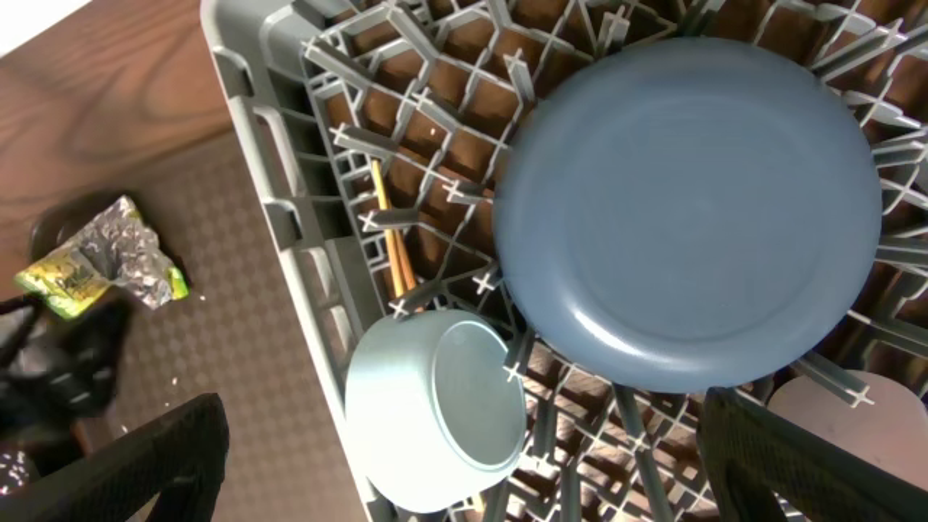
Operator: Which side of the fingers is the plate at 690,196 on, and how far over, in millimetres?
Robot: Roughly 110 mm right for the plate at 690,196.
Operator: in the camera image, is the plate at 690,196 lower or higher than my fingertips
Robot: In the camera image, the plate at 690,196 appears higher than the fingertips.
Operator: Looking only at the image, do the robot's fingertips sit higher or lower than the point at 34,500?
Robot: The robot's fingertips are higher in the image.
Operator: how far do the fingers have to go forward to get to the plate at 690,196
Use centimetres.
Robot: That'd be 14.6 cm.
